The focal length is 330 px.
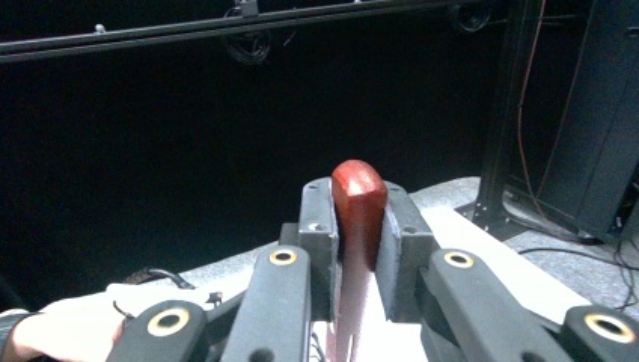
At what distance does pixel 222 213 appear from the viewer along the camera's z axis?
43.72 inches

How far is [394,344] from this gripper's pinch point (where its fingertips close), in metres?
0.358

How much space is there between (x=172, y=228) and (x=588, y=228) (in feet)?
5.357

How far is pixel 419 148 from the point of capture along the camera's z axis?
136.3 cm

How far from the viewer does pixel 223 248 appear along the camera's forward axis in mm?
1172

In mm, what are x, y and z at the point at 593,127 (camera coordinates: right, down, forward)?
(1021, -199, 1210)

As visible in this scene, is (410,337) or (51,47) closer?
(410,337)

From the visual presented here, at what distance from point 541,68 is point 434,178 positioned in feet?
1.933

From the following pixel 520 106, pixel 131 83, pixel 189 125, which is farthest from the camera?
pixel 520 106

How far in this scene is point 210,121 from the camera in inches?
37.99

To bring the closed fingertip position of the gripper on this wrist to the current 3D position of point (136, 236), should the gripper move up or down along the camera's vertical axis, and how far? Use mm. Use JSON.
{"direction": "down", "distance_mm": 167}

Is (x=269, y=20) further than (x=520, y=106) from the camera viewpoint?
No

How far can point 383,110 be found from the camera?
1205mm

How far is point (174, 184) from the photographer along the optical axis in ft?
3.288

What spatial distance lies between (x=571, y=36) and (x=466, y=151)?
21.94 inches

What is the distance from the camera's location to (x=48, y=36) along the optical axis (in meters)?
0.759

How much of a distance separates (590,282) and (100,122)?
1.776m

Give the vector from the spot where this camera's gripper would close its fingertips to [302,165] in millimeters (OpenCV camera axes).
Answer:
(-68, -62, 1047)

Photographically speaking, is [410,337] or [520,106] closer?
[410,337]

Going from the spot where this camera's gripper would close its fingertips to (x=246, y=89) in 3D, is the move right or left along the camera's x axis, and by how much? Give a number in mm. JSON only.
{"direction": "left", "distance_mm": 223}

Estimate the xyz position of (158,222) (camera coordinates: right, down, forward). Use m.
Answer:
(-0.507, 0.132, 1.035)

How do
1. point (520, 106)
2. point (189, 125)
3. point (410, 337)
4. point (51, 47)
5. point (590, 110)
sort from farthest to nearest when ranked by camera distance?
point (520, 106) → point (590, 110) → point (189, 125) → point (51, 47) → point (410, 337)

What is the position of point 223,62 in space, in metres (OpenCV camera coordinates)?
(-0.265, -0.329, 0.909)

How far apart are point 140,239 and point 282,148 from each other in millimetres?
535

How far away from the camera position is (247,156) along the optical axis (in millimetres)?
1060

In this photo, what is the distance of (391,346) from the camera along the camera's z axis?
0.400 metres

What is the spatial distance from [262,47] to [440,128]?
0.820 metres
